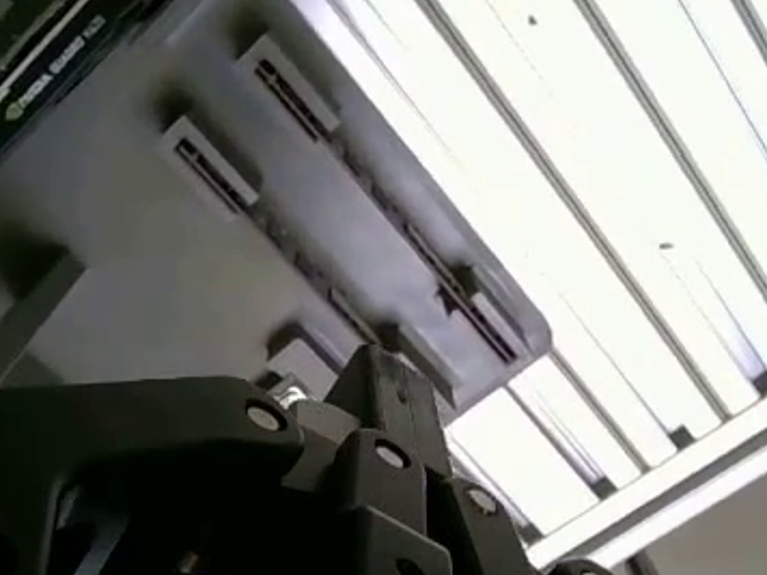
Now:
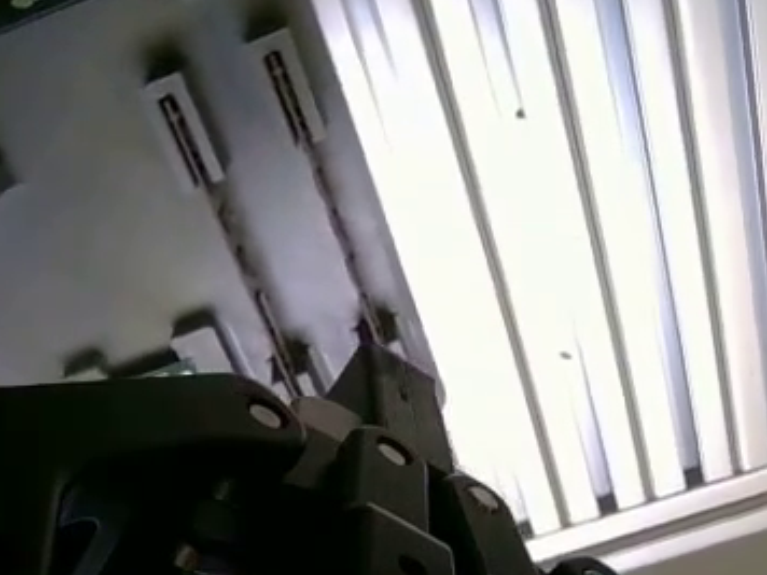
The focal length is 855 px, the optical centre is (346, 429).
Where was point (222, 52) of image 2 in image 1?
[222, 79]
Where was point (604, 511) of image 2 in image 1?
[764, 392]
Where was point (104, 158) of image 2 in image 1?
[152, 216]
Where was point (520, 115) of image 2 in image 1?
[531, 21]
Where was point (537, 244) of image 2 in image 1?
[594, 144]
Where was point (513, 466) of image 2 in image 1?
[648, 373]
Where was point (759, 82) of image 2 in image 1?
out of view
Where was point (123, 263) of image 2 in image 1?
[203, 305]
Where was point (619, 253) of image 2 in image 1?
[686, 120]
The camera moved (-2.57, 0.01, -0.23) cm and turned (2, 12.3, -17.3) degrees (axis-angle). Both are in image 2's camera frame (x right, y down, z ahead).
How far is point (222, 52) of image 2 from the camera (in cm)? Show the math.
Match in image 1: (222, 79)
Lens distortion: small
With the camera's turn undone = (222, 79) rotated by (-2, -12.3, 17.3) degrees = (143, 50)
Shift in x = 143 - 222 = -79 px
Pixels from centre = 143 - 346 = -203 px
Depth = (focal length × move right - pixels from centre × move ahead) / shift = (855 × (-2.57) - (-203) × (-0.23)) / (-79) = (-2197.35 - 46.69) / (-79) = -2244.04 / (-79) = 28.4 cm
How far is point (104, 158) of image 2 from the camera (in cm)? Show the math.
Match in image 1: (152, 216)
Lens distortion: small
With the camera's turn undone = (152, 216) rotated by (-2, -12.3, 17.3) degrees = (26, 155)
Shift in x = 26 - 104 = -78 px
Pixels from centre = 26 - 346 = -320 px
Depth = (focal length × move right - pixels from centre × move ahead) / shift = (855 × (-2.57) - (-320) × (-0.23)) / (-78) = (-2197.35 - 73.6) / (-78) = -2270.95 / (-78) = 29.1 cm
